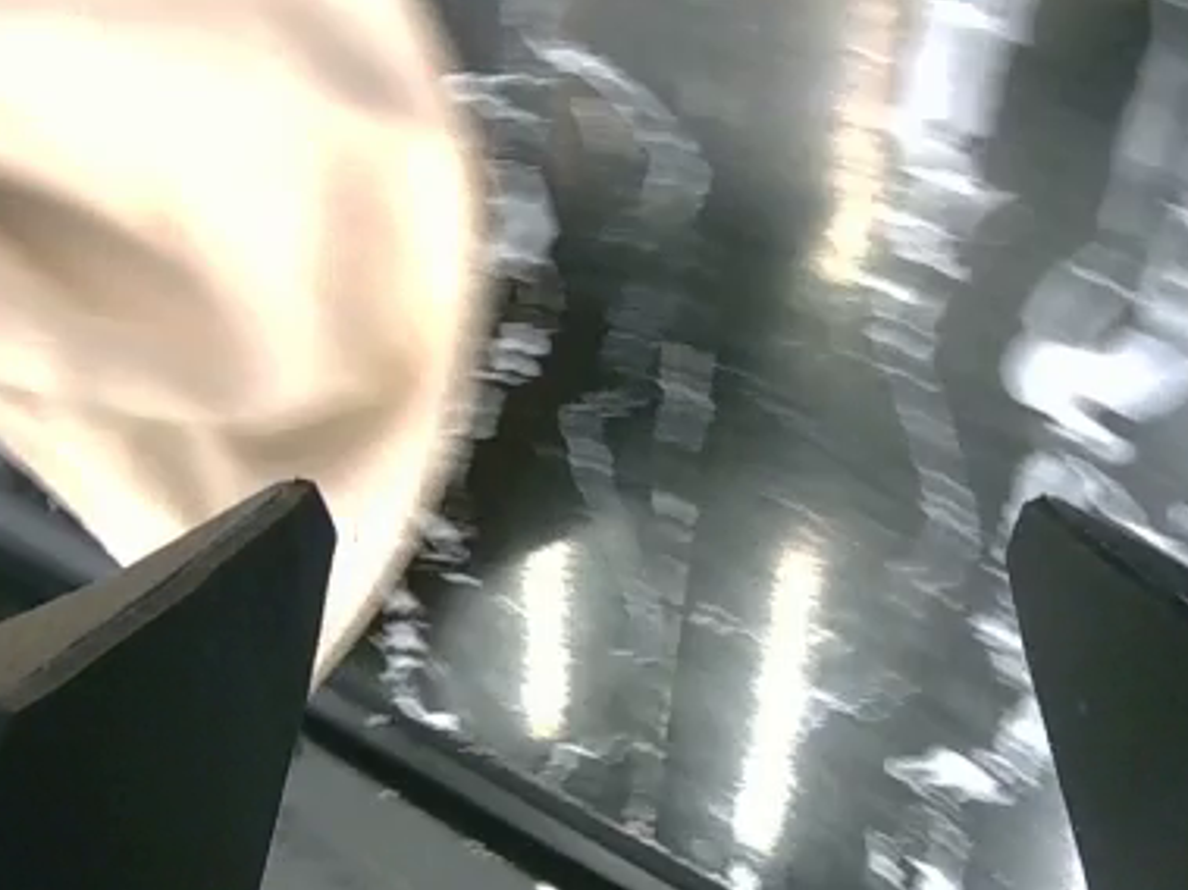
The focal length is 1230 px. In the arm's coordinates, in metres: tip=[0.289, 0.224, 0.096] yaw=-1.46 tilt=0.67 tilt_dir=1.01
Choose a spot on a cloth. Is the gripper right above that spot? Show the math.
Cloth: at (54, 120)
Where the gripper would land: (920, 276)
Offset right in the picture ≈ -0.215 m
Offset up in the picture ≈ 0.002 m
Picture right, in the arm's axes = (cos(yaw), sin(yaw)) = (cos(-1.46), sin(-1.46)) = (0.111, -0.994)
Picture up, in the arm's axes = (-sin(yaw), cos(yaw)) = (0.994, 0.111)
Move = offset right × picture right + offset up × picture up = -0.215 × (0.111, -0.994) + 0.002 × (0.994, 0.111) = (-0.022, 0.214) m
Goal = tip + move = (0.289, 0.224) + (-0.022, 0.214) = (0.267, 0.438) m
Length of the move = √((-0.022)² + 0.214²) = 0.215 m
Lined up (within 0.02 m)? 0.215 ≥ 0.02, so no
